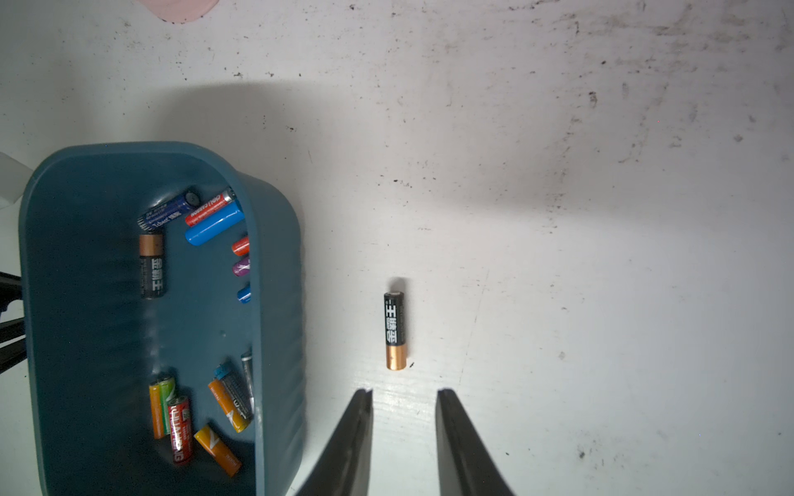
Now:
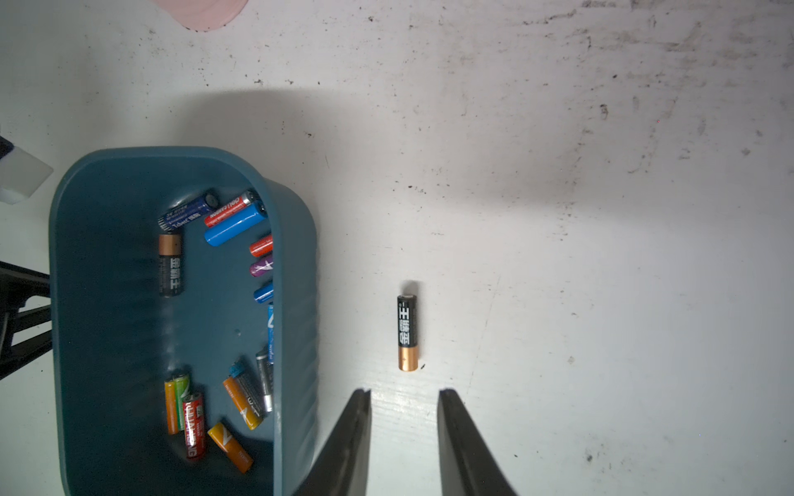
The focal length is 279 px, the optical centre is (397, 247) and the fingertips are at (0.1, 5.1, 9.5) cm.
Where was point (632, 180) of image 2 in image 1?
[623, 170]
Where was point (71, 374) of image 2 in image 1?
[48, 378]
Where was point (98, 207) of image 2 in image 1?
[71, 207]
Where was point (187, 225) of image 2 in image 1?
[168, 225]
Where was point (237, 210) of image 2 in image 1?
[218, 208]
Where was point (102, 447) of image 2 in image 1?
[84, 454]
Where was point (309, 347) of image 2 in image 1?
[294, 347]
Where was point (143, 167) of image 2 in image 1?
[116, 164]
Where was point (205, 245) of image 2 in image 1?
[187, 245]
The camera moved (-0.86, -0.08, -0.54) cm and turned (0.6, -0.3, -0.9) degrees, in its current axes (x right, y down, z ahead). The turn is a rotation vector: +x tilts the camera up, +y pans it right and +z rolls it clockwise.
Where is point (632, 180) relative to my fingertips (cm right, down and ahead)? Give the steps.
Same point in image 1: (623, 170)
Lens distortion: small
Corrected for the turn = (623, 170) rotated by (-0.6, 0.3, 0.9) degrees = (626, 176)
Parallax in x = 626 - 632 = -6 px, too small to triangulate
Estimated depth ≈ 17.3 cm
Right of the camera ≈ 14.6 cm
Down from the camera ≈ -3.9 cm
Offset = (right, down, depth) - fingertips = (14.6, -3.9, 17.3) - (0.1, 5.1, 9.5) = (14.5, -9.0, 7.8) cm
Would the fingertips close on that exact spot? no
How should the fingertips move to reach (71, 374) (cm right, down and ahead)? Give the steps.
Same point in image 1: (48, 378)
Lens distortion: small
Corrected for the turn = (48, 378) rotated by (-0.6, 0.3, 0.9) degrees = (48, 375)
Parallax in x = 48 - 71 = -23 px
Pixels from centre = 48 - 397 = -349 px
Depth = (focal length × move right - pixels from centre × move ahead) / parallax = (279 × (-0.86) - (-349) × (-0.54)) / (-23) = (-239.94 - 188.46) / (-23) = -428.4 / (-23) = 18.6 cm
Right of the camera ≈ -21.8 cm
Down from the camera ≈ 7.9 cm
Offset = (right, down, depth) - fingertips = (-21.8, 7.9, 18.6) - (0.1, 5.1, 9.5) = (-21.9, 2.8, 9.1) cm
Would the fingertips close on that exact spot? no
